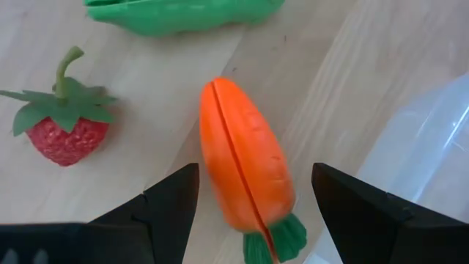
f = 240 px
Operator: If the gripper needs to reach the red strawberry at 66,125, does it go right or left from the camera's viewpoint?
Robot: Left
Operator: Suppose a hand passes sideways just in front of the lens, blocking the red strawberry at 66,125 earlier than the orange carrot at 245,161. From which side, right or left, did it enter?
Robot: Left
